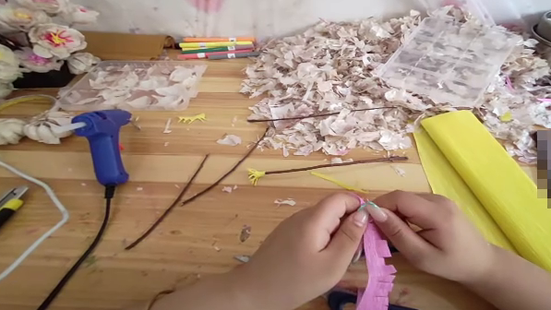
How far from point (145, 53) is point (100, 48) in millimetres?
83

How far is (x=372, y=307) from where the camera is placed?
0.23 m

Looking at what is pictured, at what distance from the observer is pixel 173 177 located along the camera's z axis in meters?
0.38

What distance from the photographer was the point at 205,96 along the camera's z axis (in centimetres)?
47.0

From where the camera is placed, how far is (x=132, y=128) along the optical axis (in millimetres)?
444

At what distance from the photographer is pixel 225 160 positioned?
1.264ft

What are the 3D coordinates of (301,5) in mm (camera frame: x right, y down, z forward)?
(44, -351, 460)

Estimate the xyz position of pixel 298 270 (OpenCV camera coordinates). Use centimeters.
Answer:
(1.7, 10.3, 22.3)

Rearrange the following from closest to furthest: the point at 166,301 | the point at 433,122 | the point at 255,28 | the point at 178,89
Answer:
the point at 166,301 < the point at 433,122 < the point at 178,89 < the point at 255,28

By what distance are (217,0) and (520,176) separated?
1.888 feet

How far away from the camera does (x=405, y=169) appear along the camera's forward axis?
35.1 centimetres

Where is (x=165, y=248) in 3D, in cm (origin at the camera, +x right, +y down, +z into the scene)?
(-10.3, 11.5, 32.4)

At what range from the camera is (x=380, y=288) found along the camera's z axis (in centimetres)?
23.2

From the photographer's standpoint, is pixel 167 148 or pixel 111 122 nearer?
pixel 111 122

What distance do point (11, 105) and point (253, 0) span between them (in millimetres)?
444

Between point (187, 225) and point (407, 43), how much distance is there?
0.46m

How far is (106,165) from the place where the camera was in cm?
35.9

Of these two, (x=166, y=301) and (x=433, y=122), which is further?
(x=433, y=122)

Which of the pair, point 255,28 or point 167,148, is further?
point 255,28

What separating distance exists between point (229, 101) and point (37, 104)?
30.4cm

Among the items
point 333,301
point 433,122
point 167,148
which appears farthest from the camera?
point 167,148

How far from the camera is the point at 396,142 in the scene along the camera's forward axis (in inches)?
14.68

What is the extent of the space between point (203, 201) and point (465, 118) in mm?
354
